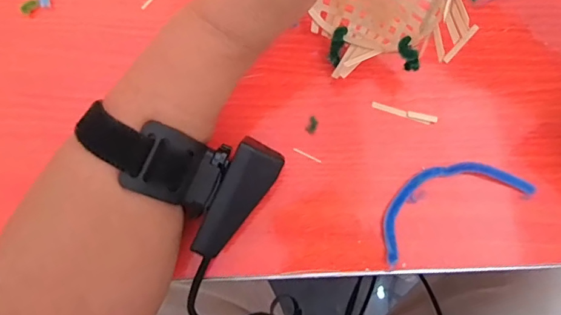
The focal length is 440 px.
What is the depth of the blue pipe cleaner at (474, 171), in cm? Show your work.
Endpoints: (386, 261), (534, 185)
Real size ≈ 10.8 cm
Size in the image = √((534 − 386)² + (261 − 185)²) = 166 px
Depth = focal length × real size ÷ size in the image = 440 × 10.8 ÷ 166 = 28.6 cm
